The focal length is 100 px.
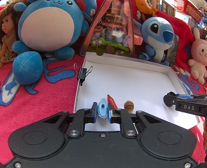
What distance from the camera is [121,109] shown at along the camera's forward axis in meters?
0.104

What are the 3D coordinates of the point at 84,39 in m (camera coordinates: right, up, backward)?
(-0.058, 0.132, -0.279)

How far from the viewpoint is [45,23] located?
0.547ft

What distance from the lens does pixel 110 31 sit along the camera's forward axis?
10.37 inches

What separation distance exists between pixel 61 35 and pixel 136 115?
9.38 inches

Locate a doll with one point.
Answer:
[6,36]

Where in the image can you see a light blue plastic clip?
(103,109)

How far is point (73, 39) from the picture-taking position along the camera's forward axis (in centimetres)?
24.7

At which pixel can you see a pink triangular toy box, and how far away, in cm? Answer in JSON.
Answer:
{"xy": [111, 29], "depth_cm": 26.1}

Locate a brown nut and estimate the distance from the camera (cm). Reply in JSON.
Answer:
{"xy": [128, 106], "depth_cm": 17.1}

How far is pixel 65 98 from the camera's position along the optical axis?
175mm

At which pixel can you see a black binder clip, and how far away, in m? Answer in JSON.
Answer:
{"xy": [82, 75], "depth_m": 0.181}

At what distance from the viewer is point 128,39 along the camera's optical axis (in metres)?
0.267

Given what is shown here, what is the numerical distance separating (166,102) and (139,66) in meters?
0.138

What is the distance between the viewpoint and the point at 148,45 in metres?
0.302

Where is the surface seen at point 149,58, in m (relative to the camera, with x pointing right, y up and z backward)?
(0.167, 0.080, -0.308)

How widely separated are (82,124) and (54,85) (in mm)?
152

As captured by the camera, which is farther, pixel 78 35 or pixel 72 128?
pixel 78 35

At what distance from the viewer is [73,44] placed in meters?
0.284

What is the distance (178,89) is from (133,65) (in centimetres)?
17.3

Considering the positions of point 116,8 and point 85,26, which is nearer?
point 116,8

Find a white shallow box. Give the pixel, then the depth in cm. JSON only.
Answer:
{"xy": [129, 67], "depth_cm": 28.4}

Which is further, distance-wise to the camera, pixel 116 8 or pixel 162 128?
pixel 116 8
